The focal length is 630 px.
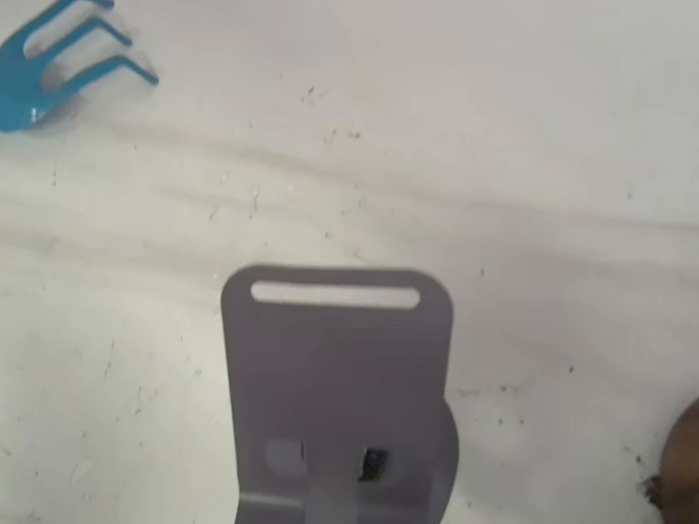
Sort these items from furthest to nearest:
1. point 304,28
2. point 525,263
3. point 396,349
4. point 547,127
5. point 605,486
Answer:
point 304,28 > point 547,127 > point 525,263 > point 605,486 > point 396,349

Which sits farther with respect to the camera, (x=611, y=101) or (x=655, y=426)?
(x=611, y=101)

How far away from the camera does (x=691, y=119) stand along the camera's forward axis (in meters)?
0.31

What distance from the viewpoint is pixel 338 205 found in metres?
0.29

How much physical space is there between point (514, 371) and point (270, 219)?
12.3 cm

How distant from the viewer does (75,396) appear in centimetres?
25.8

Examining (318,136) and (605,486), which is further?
(318,136)

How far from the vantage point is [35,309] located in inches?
10.91

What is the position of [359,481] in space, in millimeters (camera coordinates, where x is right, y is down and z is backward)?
(2, 62, -186)

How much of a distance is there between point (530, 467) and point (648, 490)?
0.04m

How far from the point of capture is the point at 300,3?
1.149ft

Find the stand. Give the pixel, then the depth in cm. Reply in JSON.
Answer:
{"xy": [333, 390], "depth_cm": 17.1}

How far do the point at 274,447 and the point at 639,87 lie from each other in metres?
0.24

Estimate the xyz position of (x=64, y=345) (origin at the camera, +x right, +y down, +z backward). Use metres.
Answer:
(-0.131, 0.036, -0.269)

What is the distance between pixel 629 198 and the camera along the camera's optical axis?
29.0 cm

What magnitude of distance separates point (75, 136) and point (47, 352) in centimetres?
11.4

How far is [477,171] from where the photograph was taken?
299mm

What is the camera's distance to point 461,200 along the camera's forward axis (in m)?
0.29
